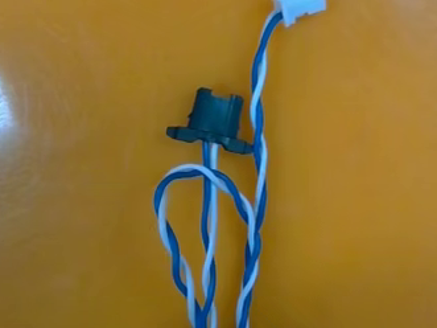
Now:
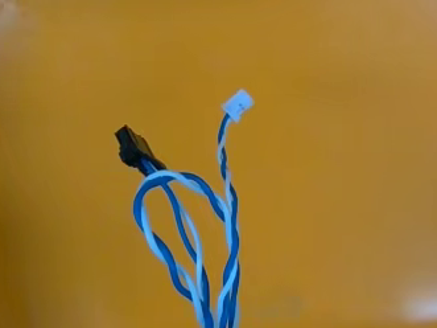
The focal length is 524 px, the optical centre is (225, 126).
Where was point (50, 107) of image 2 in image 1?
out of view
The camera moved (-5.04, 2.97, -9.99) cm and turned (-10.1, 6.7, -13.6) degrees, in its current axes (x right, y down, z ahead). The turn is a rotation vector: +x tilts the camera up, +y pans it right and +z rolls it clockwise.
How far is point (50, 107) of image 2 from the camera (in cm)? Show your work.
In image 1: out of view, so can't triangulate
Estimated depth ≈ 20.9 cm
